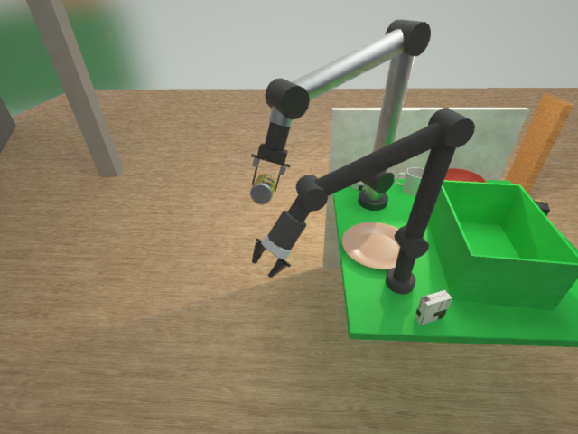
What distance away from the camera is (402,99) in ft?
3.389

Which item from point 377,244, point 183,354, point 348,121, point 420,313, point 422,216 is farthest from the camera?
point 183,354

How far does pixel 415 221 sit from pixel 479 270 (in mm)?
220

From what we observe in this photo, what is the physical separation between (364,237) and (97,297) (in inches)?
60.49

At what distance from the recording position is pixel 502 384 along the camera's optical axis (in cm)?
135.9

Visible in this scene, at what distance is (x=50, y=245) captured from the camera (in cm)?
213.9

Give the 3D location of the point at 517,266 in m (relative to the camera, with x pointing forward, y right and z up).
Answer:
(0.795, 0.569, -0.123)

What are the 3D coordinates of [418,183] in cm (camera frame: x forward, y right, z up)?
(129.4, 52.6, 13.7)

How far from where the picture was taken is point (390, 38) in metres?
0.912

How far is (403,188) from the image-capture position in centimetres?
136.2

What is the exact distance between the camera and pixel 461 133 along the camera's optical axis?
63.9cm

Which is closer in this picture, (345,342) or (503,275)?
(503,275)

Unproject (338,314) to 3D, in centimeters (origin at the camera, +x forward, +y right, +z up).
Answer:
(166.0, 25.6, -50.6)

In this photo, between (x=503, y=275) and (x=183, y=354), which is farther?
(x=183, y=354)

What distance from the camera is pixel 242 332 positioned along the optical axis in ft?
5.197

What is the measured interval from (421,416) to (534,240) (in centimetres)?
81.0

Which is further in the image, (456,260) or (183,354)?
(183,354)

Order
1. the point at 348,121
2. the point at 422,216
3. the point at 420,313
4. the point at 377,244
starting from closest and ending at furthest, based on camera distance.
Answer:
the point at 422,216 < the point at 420,313 < the point at 377,244 < the point at 348,121

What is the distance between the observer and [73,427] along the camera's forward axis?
1.257 meters

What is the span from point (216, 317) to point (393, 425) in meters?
0.932

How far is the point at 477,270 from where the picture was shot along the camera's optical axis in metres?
0.823

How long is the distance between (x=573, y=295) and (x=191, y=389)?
140.8 cm

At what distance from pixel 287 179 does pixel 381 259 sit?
6.077 feet
